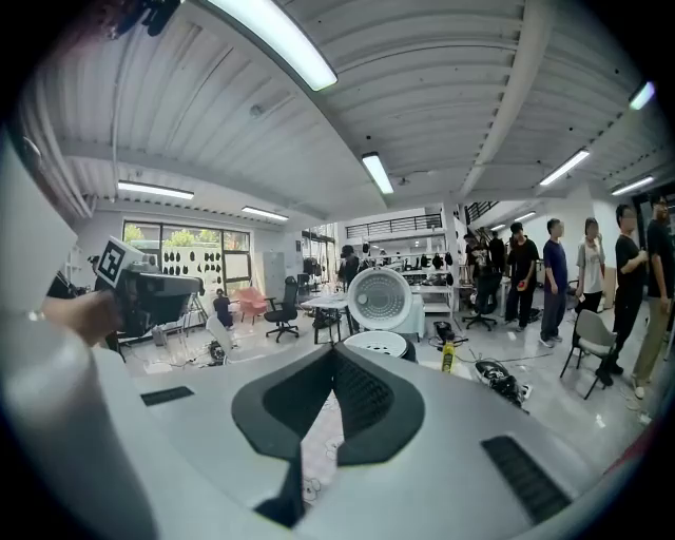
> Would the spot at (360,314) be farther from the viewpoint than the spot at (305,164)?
No
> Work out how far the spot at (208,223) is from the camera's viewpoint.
3.46m
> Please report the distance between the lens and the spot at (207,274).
3.51m
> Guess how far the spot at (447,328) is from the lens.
2.15m
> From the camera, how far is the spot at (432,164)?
2.15m
